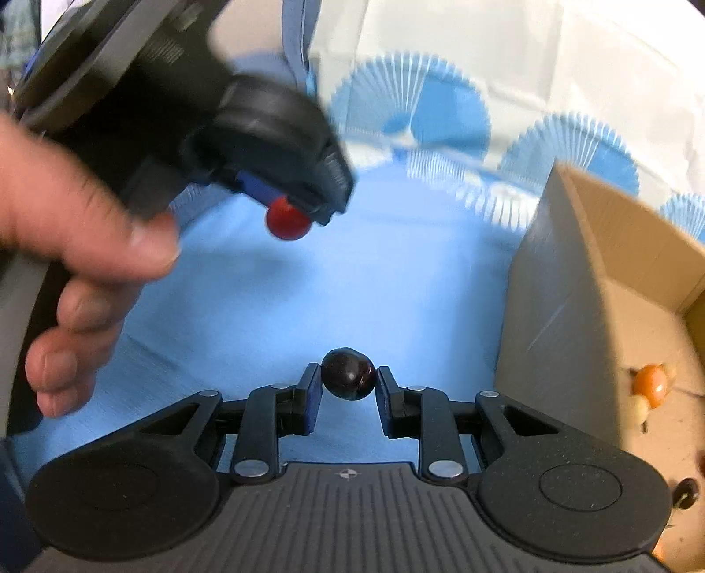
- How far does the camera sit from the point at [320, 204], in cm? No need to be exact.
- 14 cm.
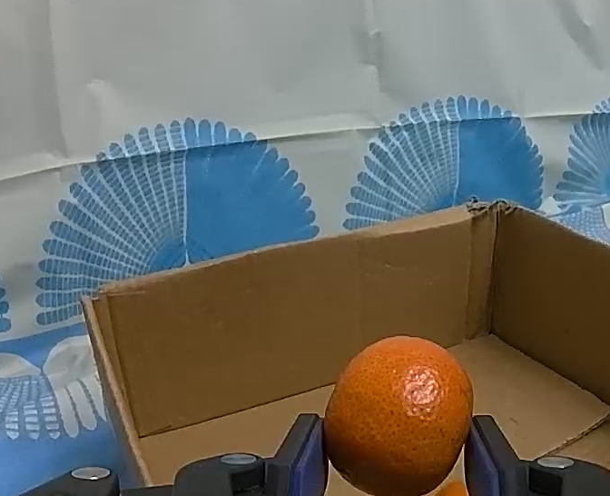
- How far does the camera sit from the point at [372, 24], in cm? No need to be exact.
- 67 cm.
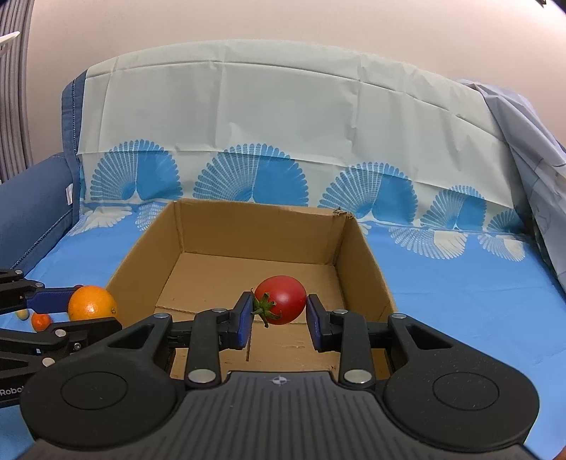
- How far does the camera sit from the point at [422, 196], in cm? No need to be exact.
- 63 cm.
